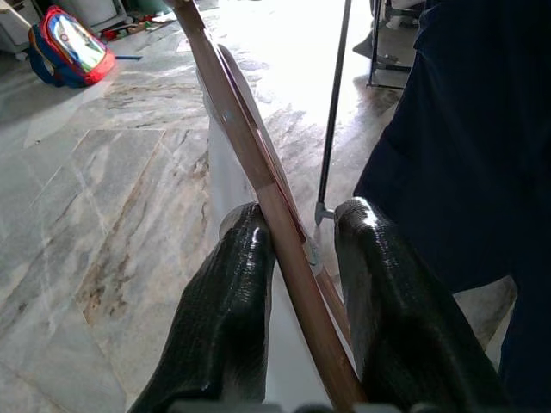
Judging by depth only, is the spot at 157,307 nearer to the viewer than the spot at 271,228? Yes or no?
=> no
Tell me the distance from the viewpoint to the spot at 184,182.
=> It's about 113.3 cm away.
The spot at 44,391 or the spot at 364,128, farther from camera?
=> The farther one is the spot at 364,128.
